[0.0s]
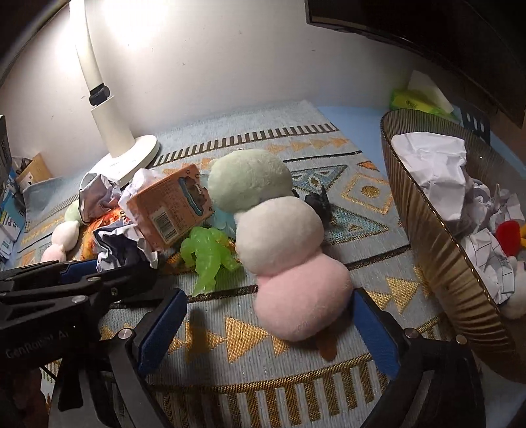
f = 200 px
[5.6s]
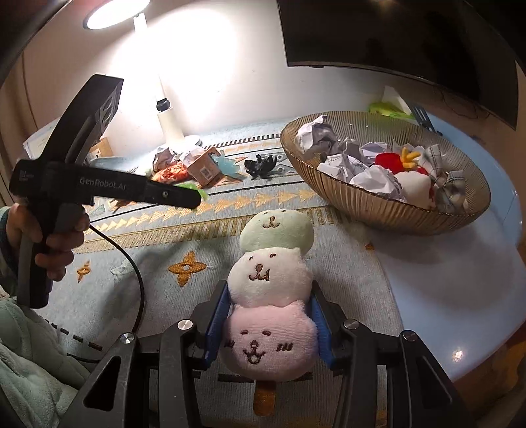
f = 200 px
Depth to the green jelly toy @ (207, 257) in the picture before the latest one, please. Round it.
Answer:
5 inches
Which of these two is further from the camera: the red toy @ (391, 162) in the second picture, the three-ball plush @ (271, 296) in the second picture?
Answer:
the red toy
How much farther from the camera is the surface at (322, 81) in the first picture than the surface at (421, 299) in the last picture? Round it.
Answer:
6 inches
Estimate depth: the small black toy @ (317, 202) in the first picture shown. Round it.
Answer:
5 inches
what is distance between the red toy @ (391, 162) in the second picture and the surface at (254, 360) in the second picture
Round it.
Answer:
9 inches
